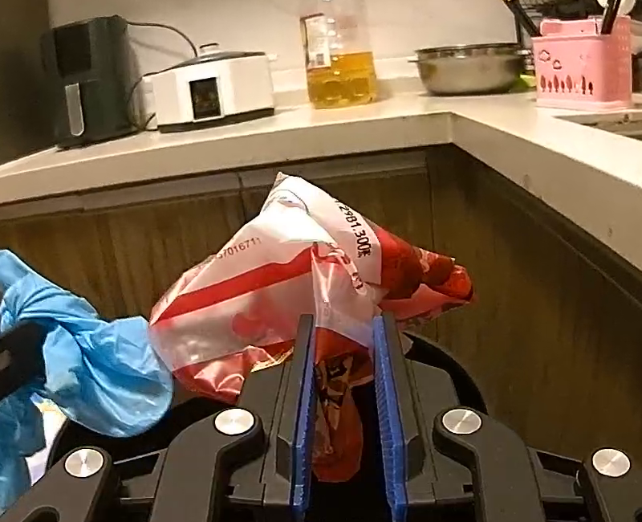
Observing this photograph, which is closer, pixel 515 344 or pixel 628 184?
pixel 628 184

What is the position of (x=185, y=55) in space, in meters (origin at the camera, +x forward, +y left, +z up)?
(1.179, 0.366, 0.537)

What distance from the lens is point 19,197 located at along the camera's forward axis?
2.484 feet

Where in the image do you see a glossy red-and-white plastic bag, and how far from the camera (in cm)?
[287,293], 13.0 cm

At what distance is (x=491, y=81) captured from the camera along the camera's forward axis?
972 mm

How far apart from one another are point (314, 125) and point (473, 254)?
0.32 m

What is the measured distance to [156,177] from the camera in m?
0.74

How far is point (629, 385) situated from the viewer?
29.7cm

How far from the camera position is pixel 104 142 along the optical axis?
40.43 inches

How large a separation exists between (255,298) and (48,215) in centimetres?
81.1

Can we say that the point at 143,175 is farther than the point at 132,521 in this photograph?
Yes

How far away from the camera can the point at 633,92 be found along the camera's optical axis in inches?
30.33

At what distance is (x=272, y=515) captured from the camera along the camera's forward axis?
0.226ft

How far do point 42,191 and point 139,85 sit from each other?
1.762 feet

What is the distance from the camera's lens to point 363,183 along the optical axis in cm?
75.3

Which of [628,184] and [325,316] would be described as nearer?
[325,316]

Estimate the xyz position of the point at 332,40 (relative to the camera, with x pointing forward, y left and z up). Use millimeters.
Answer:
(972, -22, 470)

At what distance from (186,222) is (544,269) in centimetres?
55.5
